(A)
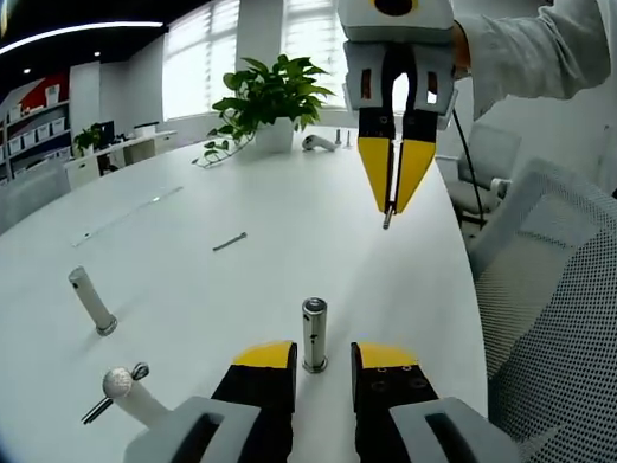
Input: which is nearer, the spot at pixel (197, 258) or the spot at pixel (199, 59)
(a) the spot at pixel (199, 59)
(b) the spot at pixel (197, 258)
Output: (b)
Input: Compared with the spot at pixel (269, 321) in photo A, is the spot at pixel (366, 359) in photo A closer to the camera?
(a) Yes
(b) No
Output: (a)
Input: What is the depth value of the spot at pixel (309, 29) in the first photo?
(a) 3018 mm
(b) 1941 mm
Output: (b)
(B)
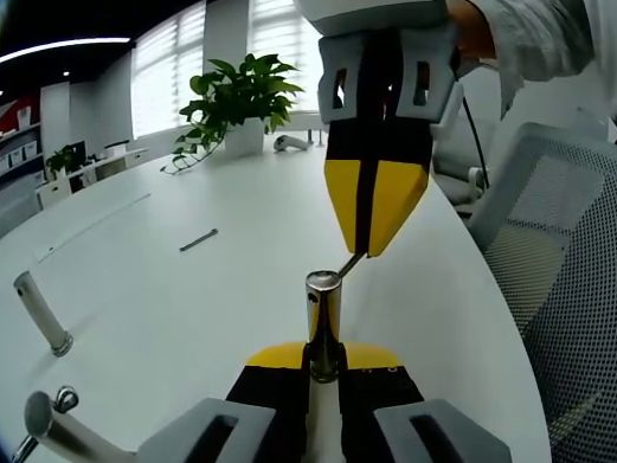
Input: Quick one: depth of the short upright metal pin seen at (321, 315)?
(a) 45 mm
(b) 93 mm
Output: (b)
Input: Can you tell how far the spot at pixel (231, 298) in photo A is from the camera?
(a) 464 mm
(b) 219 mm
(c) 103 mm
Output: (b)
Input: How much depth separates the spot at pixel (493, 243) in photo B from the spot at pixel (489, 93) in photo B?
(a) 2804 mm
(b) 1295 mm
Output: (b)
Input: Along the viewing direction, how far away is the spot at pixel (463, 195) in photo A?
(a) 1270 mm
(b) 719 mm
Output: (a)
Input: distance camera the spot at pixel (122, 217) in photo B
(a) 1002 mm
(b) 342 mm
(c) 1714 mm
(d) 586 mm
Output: (b)
